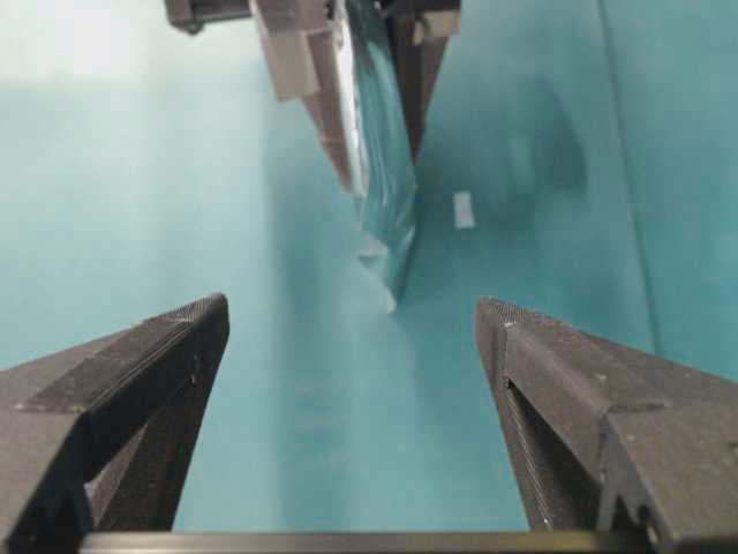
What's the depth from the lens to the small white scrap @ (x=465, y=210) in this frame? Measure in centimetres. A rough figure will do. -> 38 centimetres
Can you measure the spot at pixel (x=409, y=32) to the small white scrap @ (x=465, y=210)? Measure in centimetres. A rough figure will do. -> 11 centimetres
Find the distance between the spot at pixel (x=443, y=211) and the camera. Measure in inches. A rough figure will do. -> 15 inches
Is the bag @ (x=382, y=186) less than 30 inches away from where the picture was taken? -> yep
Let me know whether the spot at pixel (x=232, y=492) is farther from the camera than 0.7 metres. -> nope
